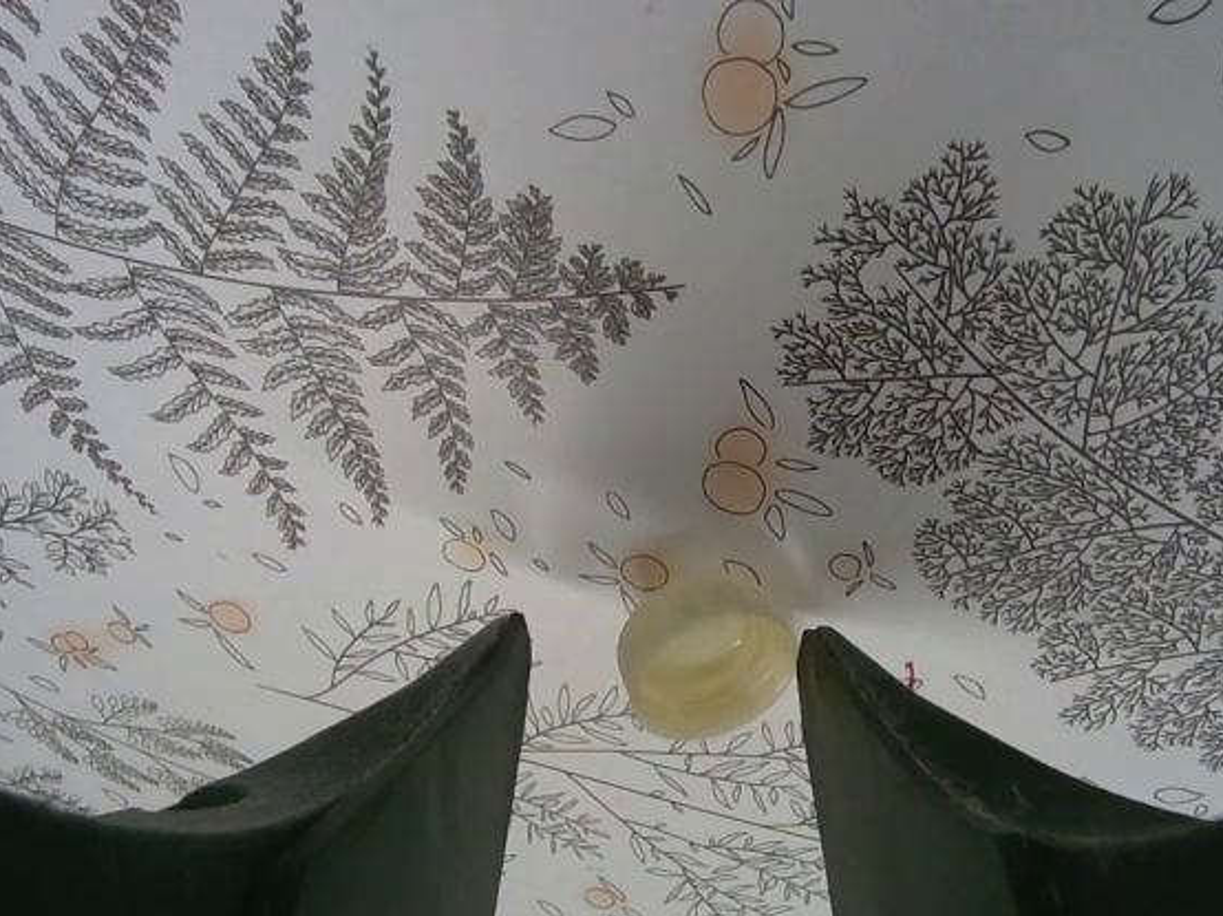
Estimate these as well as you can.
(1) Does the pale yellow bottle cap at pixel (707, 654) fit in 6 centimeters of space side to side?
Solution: Yes.
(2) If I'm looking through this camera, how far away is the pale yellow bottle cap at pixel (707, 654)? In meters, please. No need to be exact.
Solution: About 0.15 meters.
